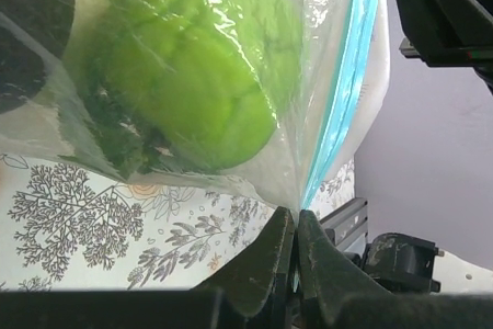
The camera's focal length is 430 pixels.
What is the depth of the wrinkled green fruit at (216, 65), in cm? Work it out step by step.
Actual span ≈ 5.5 cm
Edges: (101, 52), (298, 75)
Apparent span = sqrt((298 - 101)^2 + (75 - 52)^2) = 198 px
Distance from the camera = focal length * actual span / apparent span = 430 * 5.5 / 198 = 11.9 cm
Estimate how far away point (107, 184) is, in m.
0.244
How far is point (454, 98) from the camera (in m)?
0.700
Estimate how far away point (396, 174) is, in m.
0.751
